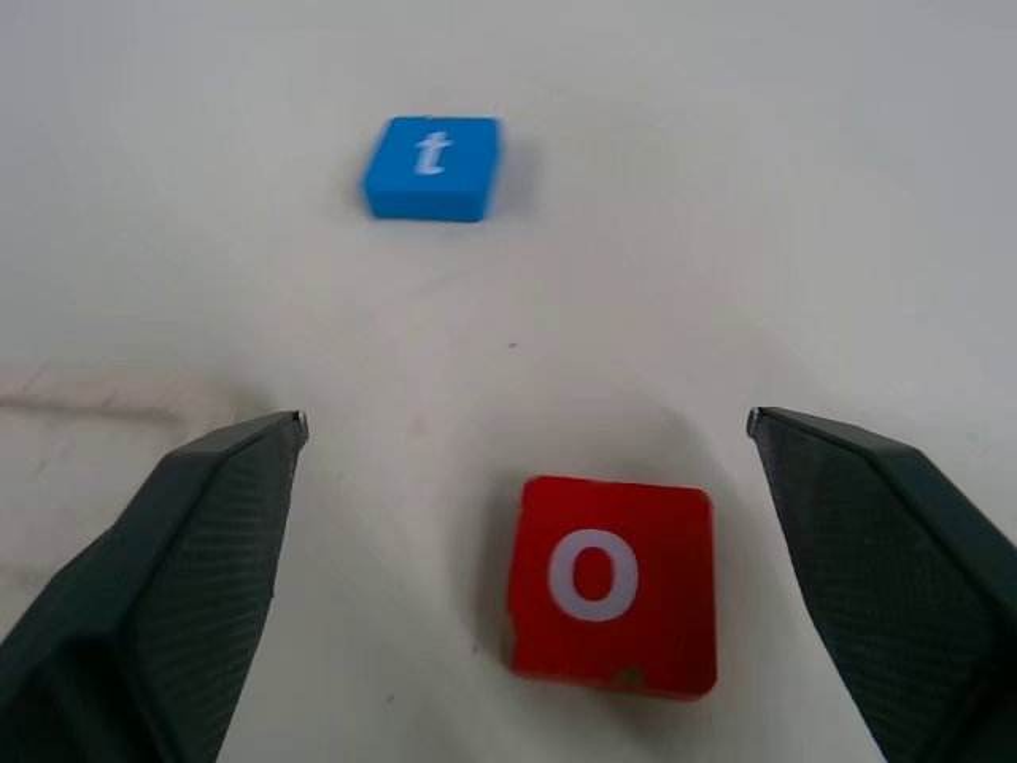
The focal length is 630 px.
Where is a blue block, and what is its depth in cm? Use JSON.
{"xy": [433, 166], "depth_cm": 16.2}
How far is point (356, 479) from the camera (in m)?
0.122
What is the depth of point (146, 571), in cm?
5.8
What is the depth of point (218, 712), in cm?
6.9
